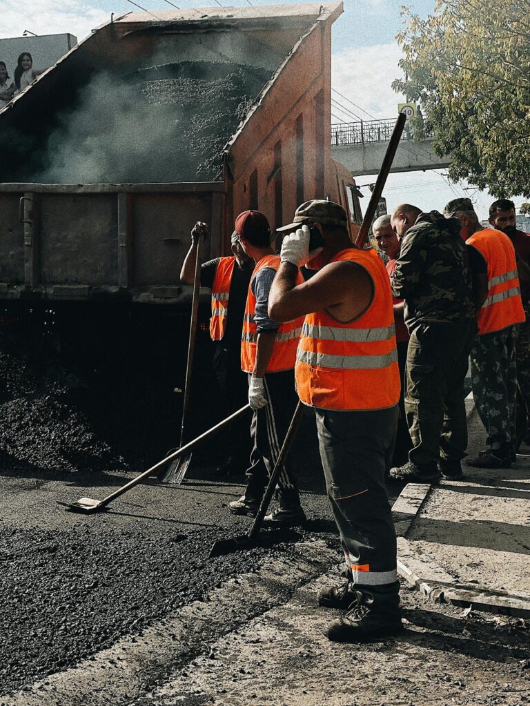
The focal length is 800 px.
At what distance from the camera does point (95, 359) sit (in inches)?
254

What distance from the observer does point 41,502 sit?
4879 millimetres

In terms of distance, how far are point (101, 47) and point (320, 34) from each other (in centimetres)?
235

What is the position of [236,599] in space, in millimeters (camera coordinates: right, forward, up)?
(-121, 3369, -1042)

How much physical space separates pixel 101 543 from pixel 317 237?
2005mm

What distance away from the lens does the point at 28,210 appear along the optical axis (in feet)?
19.8

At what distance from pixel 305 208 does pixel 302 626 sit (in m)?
1.64

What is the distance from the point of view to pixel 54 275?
6137 mm

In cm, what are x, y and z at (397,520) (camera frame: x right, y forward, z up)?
(70, 421, -89)

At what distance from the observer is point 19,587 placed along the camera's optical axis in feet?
11.4

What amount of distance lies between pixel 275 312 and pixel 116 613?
1380 millimetres

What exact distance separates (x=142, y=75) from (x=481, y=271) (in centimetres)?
490

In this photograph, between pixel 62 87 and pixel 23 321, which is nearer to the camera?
pixel 23 321

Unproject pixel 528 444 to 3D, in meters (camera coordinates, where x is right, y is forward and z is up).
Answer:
(2.06, 6.23, -0.71)

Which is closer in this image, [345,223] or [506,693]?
[506,693]

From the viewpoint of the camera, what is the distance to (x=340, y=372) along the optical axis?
3092mm

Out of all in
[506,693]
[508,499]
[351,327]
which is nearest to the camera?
[506,693]

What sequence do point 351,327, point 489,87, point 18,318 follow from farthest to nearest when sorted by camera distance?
point 489,87, point 18,318, point 351,327

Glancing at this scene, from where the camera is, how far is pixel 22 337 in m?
6.49

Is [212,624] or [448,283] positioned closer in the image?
[212,624]

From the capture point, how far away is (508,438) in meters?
5.46

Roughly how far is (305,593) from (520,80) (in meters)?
10.4

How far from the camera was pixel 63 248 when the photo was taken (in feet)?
20.0
